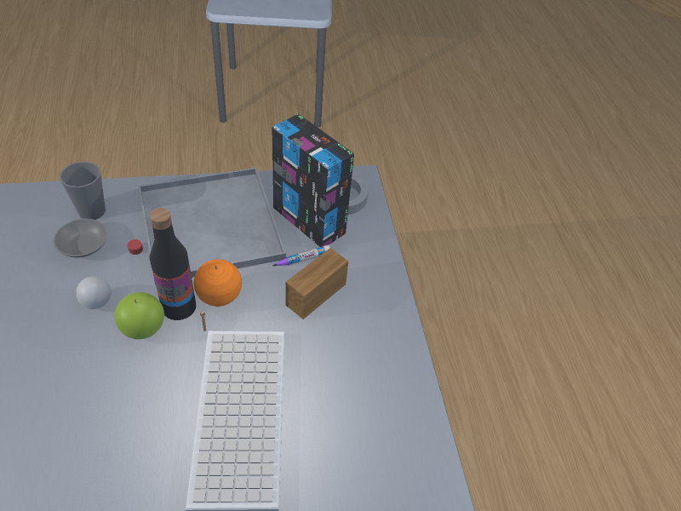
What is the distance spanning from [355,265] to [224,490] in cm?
48.7

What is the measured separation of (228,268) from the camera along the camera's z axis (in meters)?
1.099

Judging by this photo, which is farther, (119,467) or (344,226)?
(344,226)

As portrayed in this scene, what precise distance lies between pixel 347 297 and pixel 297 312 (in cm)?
10.1

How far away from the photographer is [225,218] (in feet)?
4.177

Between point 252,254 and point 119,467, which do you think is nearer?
point 119,467

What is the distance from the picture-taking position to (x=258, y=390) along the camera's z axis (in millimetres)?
1011

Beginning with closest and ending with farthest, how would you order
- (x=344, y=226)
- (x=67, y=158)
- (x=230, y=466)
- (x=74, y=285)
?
(x=230, y=466) → (x=74, y=285) → (x=344, y=226) → (x=67, y=158)

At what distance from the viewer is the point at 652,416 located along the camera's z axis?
1803 millimetres

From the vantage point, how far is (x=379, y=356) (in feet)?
3.570

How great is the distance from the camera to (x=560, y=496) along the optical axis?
1633mm

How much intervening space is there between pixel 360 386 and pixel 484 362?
93.0cm

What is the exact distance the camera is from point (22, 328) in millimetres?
1077

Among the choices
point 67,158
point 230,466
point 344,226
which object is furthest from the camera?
point 67,158

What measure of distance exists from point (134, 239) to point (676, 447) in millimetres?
1525

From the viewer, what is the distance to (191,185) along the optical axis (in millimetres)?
1329

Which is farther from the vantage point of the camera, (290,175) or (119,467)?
(290,175)

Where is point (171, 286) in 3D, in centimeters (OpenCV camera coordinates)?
(-27.6, 5.1, 103.8)

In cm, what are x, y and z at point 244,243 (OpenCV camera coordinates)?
(-18.6, -2.4, 123.3)

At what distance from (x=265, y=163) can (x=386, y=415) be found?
1.553m

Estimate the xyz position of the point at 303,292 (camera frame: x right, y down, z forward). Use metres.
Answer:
(-0.063, 0.063, 1.082)

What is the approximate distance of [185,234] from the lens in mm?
1237

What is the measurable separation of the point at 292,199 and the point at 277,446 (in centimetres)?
48.1
